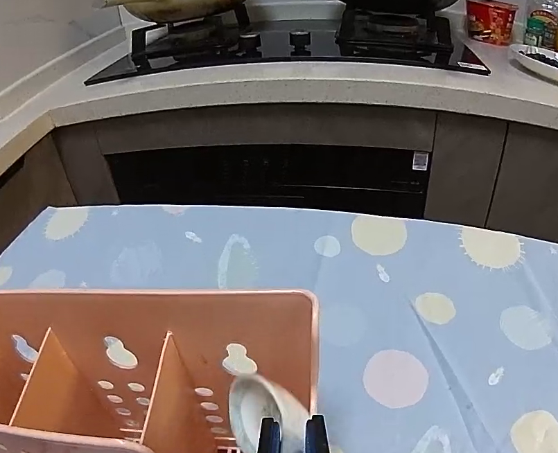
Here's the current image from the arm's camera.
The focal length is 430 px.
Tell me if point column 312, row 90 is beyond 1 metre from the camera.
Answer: no
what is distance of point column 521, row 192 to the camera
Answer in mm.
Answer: ~675 millimetres
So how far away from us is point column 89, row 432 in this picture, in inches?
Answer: ~7.7 inches
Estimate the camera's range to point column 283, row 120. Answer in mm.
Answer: ~685 millimetres
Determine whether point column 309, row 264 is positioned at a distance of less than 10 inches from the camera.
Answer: no
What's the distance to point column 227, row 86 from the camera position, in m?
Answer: ~0.654 metres
